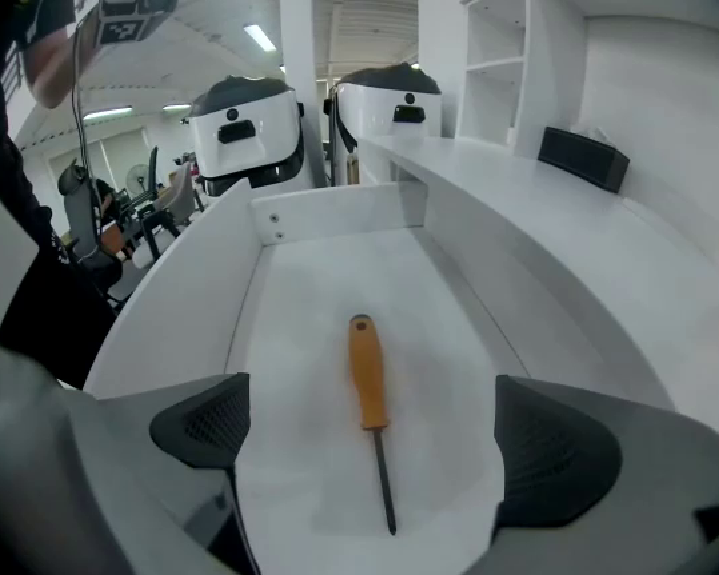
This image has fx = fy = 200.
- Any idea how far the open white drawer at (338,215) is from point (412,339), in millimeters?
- 228 mm.
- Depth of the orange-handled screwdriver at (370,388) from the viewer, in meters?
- 0.151 m.
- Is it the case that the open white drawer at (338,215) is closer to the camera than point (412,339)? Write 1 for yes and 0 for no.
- 0
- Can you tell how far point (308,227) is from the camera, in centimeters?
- 32.4 cm.
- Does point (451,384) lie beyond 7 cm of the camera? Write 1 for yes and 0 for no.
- 1
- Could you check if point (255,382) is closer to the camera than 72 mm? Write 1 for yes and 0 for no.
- 0
